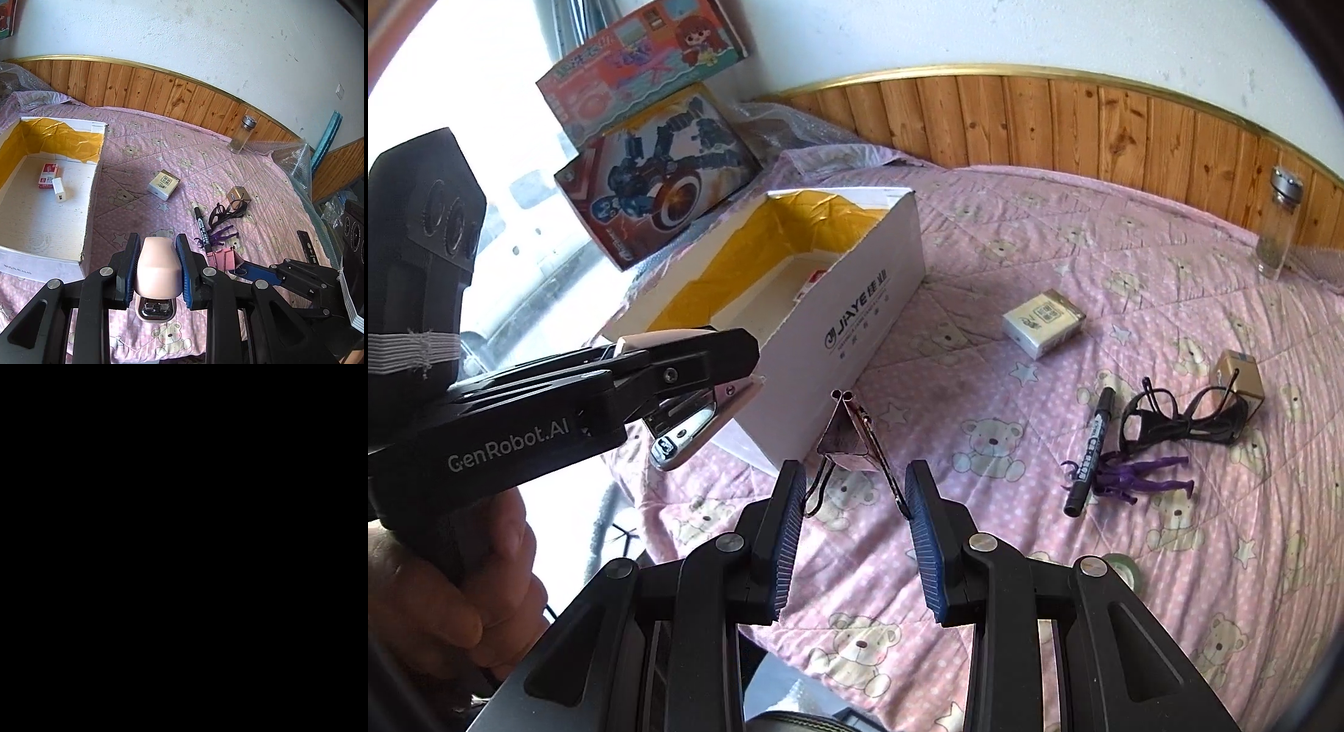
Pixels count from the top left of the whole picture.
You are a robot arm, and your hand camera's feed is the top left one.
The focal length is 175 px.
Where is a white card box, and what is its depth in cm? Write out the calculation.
Position in the image: (163, 185)
Endpoints: (154, 178), (173, 191)
Size in the image = √((173 − 154)² + (191 − 178)²) = 23 px
Physical size ≈ 5.5 cm
Depth = focal length × physical size ÷ size in the image = 175 × 5.5 ÷ 23 = 41.8 cm
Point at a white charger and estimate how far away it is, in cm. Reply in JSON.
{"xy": [59, 194], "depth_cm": 30.6}
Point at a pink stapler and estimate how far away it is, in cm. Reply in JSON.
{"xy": [159, 268], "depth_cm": 7.9}
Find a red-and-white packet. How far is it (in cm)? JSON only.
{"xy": [48, 176], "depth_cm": 33.6}
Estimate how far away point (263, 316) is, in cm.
4.5
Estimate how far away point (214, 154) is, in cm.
66.1
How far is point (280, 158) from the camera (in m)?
0.87
